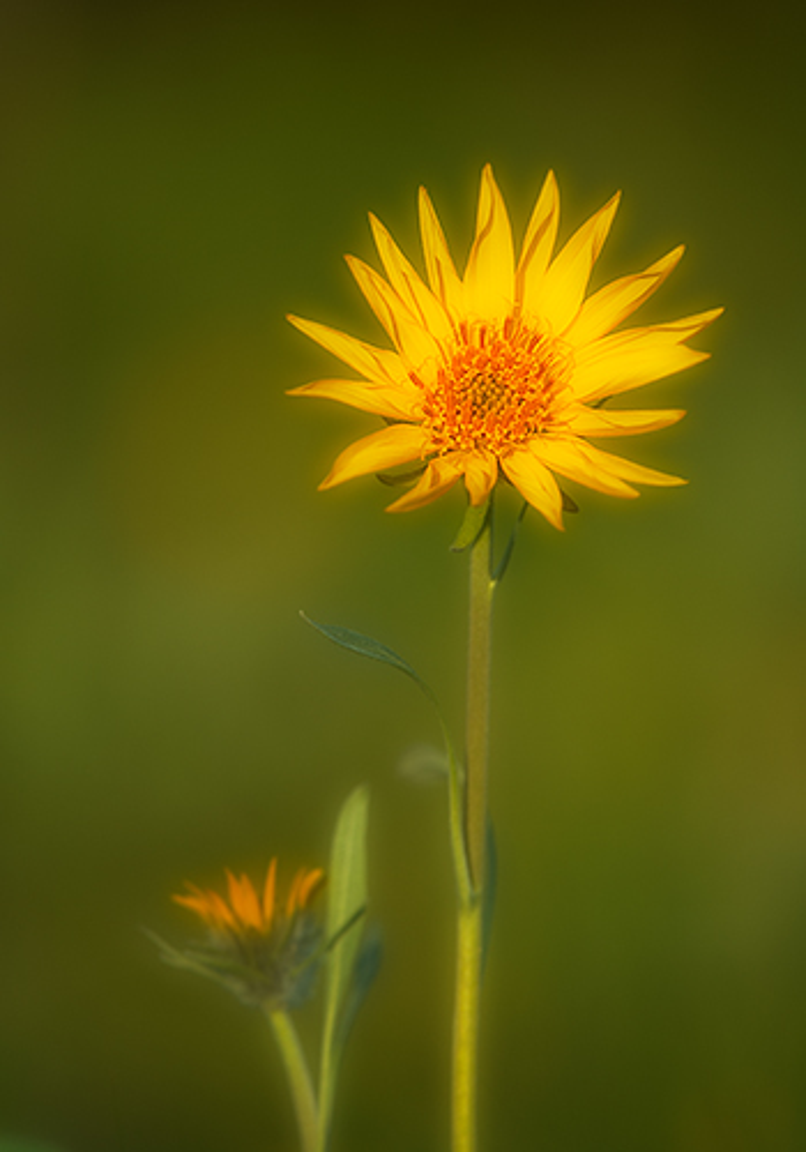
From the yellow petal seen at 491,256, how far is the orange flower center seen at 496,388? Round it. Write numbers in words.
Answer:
two centimetres
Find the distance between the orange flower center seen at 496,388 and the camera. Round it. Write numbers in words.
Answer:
thirty-three centimetres
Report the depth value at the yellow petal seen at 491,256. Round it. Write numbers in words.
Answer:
thirty-three centimetres
